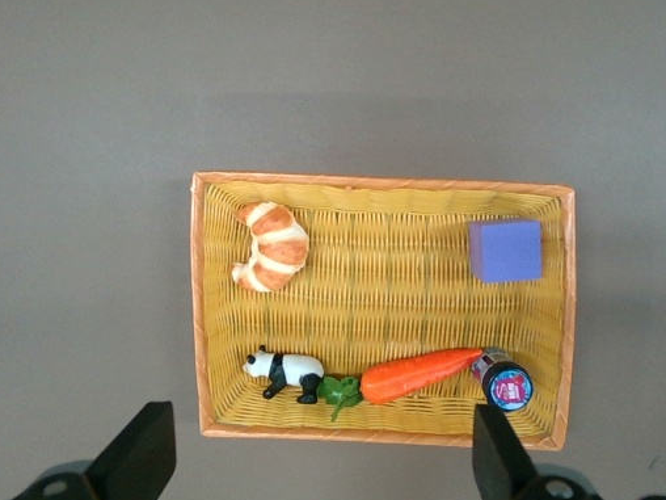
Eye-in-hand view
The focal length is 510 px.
(1) Distance between the spot at [193, 278] and the spot at [168, 303] please
In cm, please. Roughly is fine. Don't use digits.
Solution: Ten centimetres.
(2) Which is closer: the spot at [569, 492], the spot at [273, 243]?
Solution: The spot at [569, 492].
(3) Along the viewing direction, how far away is the spot at [439, 389]? In cm, please. Roughly is fine. Don't use digits.
Solution: Fifty-nine centimetres.
(4) What distance separates the spot at [445, 457] from the spot at [439, 389]? In cm, please. Roughly is fine. Don't use digits.
Solution: Nine centimetres.
